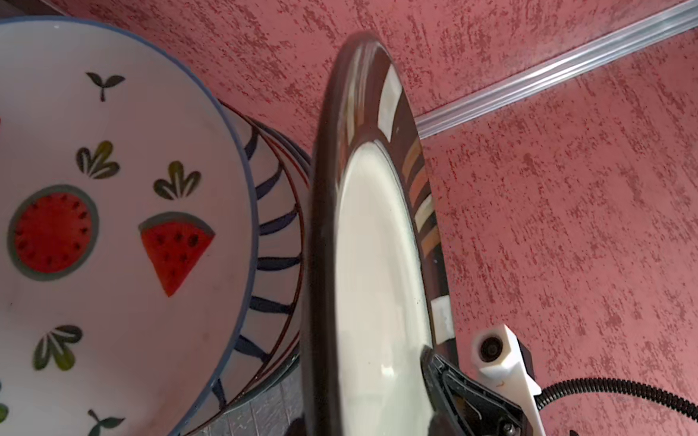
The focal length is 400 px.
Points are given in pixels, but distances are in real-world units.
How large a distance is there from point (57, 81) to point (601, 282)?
0.737 meters

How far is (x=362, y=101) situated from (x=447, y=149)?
69.8cm

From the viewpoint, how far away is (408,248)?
8.25 inches

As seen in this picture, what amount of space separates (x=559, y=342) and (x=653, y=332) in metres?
0.139

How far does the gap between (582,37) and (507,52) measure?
150 mm

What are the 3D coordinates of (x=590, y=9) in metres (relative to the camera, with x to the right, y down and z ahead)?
(0.384, -0.310, 0.609)

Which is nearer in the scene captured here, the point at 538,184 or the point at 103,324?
the point at 103,324

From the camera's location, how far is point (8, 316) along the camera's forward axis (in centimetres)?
18.5

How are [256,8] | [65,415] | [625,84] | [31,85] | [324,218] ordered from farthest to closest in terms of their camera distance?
1. [625,84]
2. [256,8]
3. [31,85]
4. [65,415]
5. [324,218]

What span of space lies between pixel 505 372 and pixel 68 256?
279mm

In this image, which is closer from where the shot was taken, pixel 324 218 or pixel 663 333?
pixel 324 218

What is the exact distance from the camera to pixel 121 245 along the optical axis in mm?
192

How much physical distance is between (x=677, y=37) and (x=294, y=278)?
834 millimetres

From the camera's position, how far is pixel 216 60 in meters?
0.527

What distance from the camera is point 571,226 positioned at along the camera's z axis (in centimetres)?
68.2

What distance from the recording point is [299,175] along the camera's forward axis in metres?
0.273

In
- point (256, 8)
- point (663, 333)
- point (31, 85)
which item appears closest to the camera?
point (31, 85)

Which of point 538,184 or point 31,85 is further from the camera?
point 538,184

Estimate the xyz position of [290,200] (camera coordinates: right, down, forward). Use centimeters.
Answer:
(-3.6, -1.1, 25.4)

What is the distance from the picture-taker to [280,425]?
20.35 inches

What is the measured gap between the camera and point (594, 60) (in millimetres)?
711

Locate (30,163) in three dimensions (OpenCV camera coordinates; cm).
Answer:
(-15.1, -2.4, 19.9)

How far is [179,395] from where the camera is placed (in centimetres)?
17.1
